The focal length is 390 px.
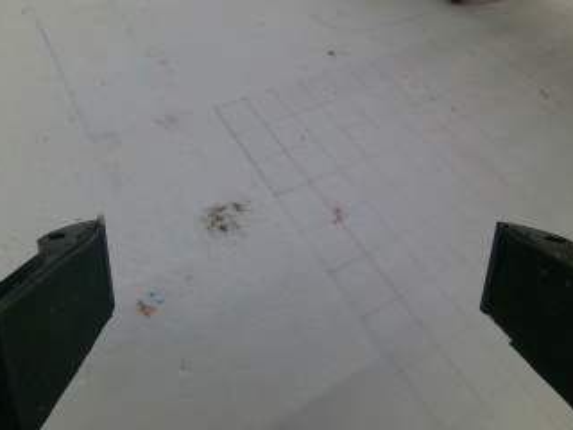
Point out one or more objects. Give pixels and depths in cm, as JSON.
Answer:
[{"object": "pencilled grid", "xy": [342, 162], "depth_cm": 22.3}]

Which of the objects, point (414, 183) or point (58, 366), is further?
point (414, 183)

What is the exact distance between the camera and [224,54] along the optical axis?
0.27m

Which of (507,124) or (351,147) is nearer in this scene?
(351,147)

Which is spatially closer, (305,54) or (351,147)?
(351,147)

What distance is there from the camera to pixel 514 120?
0.27 metres

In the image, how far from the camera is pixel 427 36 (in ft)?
1.06

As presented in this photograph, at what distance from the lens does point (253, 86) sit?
25.3 centimetres

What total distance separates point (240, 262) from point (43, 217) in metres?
0.10

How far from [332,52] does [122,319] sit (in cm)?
23.5

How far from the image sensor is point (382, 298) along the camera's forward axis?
17.6 cm

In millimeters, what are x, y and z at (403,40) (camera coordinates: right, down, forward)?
(92, -139, 315)

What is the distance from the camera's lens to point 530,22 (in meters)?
0.36

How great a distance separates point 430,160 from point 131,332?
7.29 inches

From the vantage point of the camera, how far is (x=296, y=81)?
263mm

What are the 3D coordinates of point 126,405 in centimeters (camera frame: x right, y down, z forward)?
(-5.8, 6.9, 13.5)

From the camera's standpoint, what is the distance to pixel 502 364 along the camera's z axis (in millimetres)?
165

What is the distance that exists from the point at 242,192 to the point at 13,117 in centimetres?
14.0
